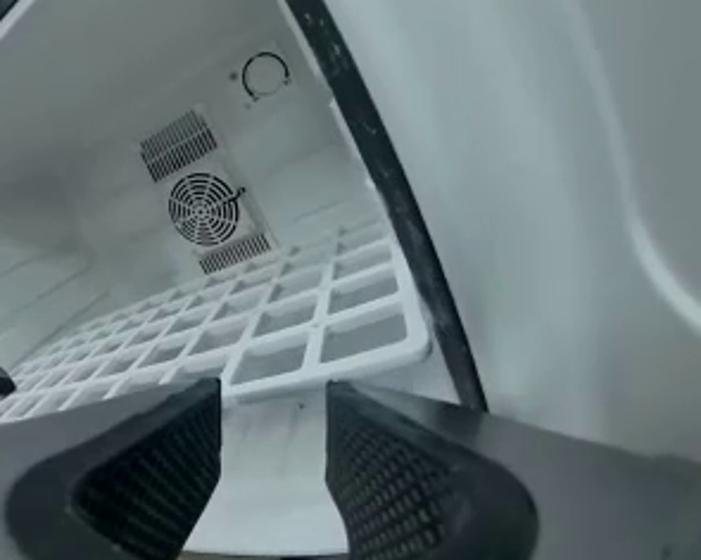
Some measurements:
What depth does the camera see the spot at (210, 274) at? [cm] About 39.6 centimeters
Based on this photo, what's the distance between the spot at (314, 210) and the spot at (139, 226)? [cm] About 21.1 centimeters
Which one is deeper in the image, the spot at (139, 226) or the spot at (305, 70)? The spot at (139, 226)
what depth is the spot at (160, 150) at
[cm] About 32.7 centimeters
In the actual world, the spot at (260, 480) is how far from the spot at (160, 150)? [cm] About 35.8 centimeters
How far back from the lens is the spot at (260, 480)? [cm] About 34.1 centimeters
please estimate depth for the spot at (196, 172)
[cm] About 33.7 centimeters
